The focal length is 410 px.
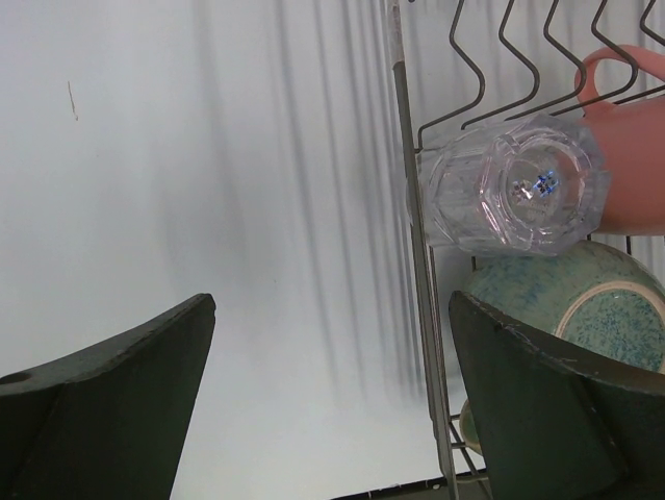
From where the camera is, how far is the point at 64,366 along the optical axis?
0.082 meters

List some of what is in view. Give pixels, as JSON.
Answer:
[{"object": "dish rack", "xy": [417, 240]}]

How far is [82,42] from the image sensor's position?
0.850 feet

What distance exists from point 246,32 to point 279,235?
0.449ft

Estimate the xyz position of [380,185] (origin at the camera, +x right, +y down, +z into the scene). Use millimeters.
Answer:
(34, -46, 288)

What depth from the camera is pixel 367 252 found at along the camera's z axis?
29.2cm

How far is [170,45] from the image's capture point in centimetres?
26.4

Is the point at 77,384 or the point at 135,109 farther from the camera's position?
the point at 135,109

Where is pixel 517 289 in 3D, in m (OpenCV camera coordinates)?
(0.099, 0.021, 0.216)

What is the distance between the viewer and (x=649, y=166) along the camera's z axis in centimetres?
20.1

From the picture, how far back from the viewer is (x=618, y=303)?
19.9cm

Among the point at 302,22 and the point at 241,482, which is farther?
the point at 241,482

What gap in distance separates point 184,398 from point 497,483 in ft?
0.298

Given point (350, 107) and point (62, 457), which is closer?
point (62, 457)

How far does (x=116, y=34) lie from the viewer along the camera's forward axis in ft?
0.854

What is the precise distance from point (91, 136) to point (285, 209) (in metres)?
0.136

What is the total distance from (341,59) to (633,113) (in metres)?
0.177

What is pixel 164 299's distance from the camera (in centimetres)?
28.0
